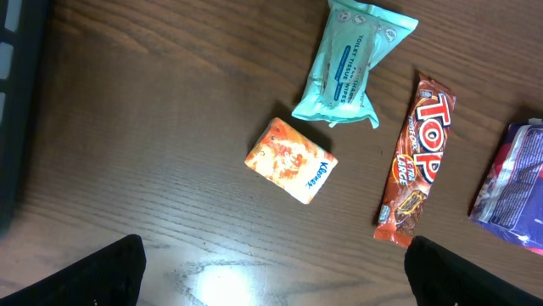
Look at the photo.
Q: From where this photo was taken, how far away is the surface at (515, 78)? Report lengths in cm. Digits only.
A: 31.0
Q: What's the z-distance of the surface at (204, 183) from the camera? Report lengths in cm. Digits only.
A: 27.9
Q: How far back from the lens is the surface at (355, 273)? Report lengths in cm. Digits only.
A: 30.8
Q: Find the depth of the surface at (475, 205). Report lengths in cm. Digits only.
A: 31.2
